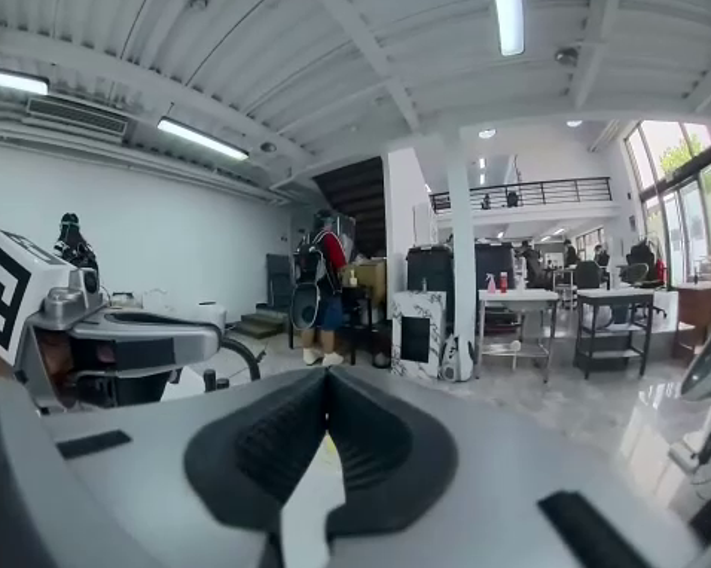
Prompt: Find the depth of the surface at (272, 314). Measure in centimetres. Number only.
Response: 414

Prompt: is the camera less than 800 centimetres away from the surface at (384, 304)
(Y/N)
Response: Y.

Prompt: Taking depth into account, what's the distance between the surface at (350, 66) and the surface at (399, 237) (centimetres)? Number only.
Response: 225

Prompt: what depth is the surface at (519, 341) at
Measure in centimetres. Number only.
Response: 217

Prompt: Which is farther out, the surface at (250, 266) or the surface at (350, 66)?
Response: surface at (250, 266)

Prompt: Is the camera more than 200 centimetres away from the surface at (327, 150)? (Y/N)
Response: Y.

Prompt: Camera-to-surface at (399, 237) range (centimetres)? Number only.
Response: 324

